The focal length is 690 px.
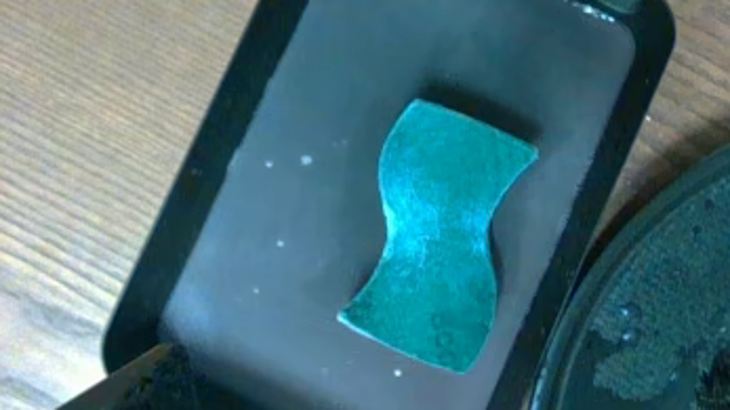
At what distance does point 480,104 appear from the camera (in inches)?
13.71

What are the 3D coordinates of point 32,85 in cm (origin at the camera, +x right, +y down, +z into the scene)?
(-17.6, -6.5, 38.2)

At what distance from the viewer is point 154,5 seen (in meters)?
0.373

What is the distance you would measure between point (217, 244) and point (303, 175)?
5.7cm

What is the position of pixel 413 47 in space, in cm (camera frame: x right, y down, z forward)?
(2.6, -8.3, 35.3)

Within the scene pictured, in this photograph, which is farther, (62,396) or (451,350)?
(62,396)

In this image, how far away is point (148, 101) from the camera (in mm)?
374

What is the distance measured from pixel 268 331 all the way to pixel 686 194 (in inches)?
8.78

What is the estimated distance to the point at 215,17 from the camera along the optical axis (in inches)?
14.51

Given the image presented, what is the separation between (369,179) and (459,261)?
6.7 cm

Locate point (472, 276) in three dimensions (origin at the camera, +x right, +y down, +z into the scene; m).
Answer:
(0.051, 0.033, 0.323)

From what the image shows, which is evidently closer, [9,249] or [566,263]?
[566,263]

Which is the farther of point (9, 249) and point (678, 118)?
point (9, 249)

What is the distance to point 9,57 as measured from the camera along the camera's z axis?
38.4 centimetres

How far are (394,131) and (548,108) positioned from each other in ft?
0.273

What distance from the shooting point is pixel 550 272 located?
34.2 centimetres

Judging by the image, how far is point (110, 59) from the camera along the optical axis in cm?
37.6

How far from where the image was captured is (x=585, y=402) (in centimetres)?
34.0

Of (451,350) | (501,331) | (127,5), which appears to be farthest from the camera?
(127,5)

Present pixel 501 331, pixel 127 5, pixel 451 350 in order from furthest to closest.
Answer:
pixel 127 5
pixel 501 331
pixel 451 350

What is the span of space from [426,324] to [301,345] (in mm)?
73

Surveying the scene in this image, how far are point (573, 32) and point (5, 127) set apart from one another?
1.000 ft

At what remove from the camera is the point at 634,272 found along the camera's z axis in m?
0.335
